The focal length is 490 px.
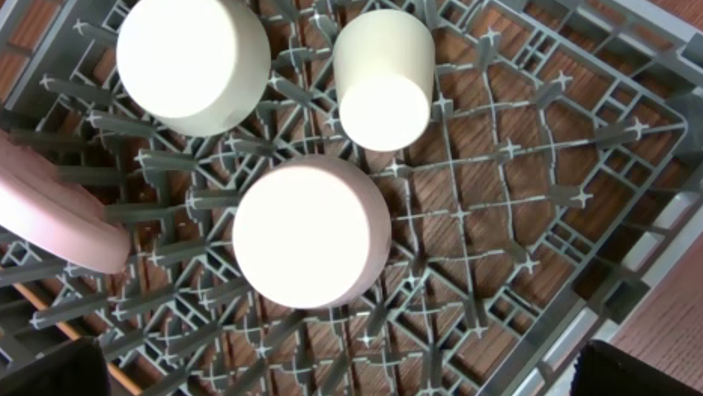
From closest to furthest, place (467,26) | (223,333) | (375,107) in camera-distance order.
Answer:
1. (375,107)
2. (467,26)
3. (223,333)

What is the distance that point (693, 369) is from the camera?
0.379m

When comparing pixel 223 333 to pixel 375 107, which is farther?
pixel 223 333

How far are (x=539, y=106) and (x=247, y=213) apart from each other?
0.761 feet

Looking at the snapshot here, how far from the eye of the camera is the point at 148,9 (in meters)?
0.351

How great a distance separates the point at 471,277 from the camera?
39.6cm

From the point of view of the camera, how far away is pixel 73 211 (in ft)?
1.010

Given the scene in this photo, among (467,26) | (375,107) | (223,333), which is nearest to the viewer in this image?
(375,107)

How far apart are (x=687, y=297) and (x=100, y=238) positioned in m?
0.430

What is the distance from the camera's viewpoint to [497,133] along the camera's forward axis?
394mm

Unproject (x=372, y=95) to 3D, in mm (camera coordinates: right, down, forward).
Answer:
(13, -63, 300)

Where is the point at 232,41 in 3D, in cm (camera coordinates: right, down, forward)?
(-8.6, -11.3, 34.6)

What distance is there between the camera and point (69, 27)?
414 millimetres

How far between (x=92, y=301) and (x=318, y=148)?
24.8cm

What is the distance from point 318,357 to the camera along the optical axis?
421 mm

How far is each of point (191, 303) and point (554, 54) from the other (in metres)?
0.371

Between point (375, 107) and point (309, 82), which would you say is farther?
point (309, 82)

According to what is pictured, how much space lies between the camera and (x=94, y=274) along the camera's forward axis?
0.446m

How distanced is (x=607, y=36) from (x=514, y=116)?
0.280ft

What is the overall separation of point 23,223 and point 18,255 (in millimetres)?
246

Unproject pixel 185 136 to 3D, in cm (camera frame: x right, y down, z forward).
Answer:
(-14.9, -5.6, 43.5)

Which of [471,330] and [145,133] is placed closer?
[471,330]

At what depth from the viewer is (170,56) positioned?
35.2cm
